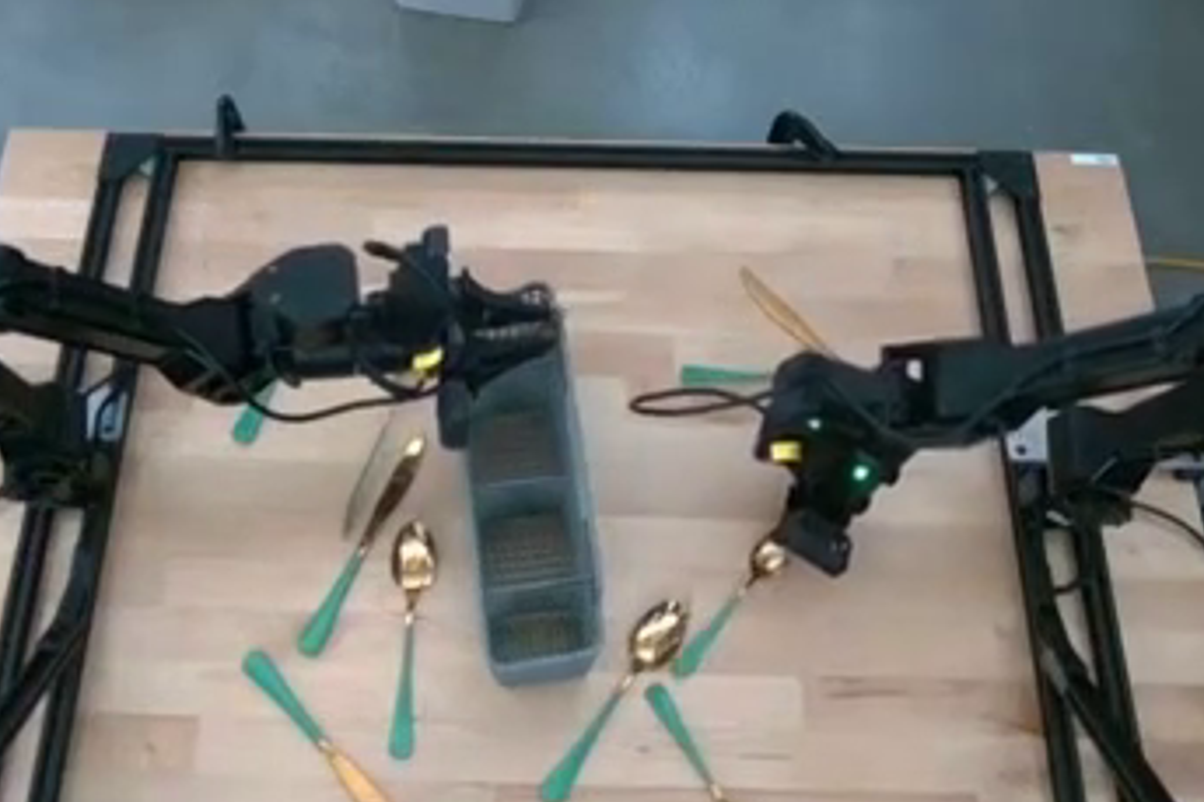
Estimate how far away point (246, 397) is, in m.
0.849
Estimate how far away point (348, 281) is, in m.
0.780
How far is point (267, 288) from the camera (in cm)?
77.4
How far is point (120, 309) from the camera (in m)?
0.771
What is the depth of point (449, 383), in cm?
82.2
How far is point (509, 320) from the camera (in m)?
0.903
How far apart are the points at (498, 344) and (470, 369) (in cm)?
3.5
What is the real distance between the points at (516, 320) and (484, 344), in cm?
5.8
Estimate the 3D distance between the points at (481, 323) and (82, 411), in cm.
34.9
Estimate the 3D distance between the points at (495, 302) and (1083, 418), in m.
0.486
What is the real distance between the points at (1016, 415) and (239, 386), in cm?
57.1
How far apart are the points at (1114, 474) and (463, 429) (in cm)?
52.1
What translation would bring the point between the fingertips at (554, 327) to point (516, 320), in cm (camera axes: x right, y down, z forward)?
-3.1, -0.6, 0.9
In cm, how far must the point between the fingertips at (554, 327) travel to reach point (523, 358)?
3.7
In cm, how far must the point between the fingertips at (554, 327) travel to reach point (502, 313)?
4.4
